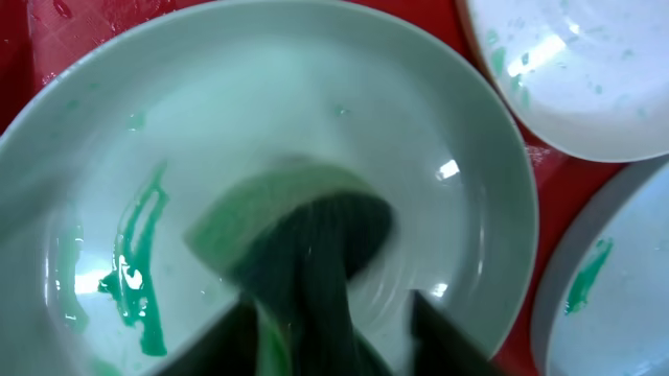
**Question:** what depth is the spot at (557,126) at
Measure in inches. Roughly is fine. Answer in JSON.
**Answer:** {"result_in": 5}

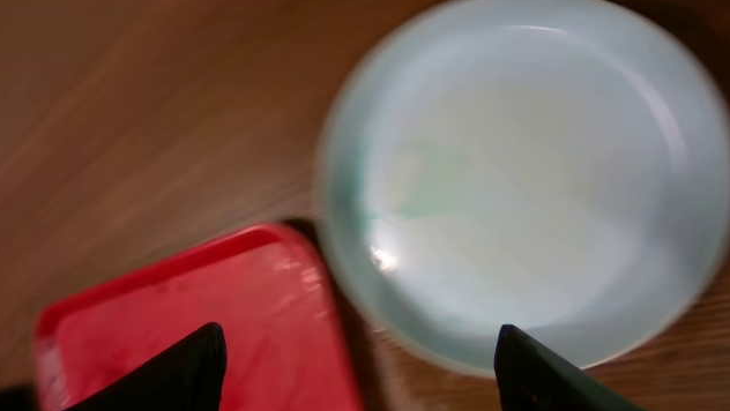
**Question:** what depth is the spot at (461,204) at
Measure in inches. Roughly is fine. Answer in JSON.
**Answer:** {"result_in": 8}

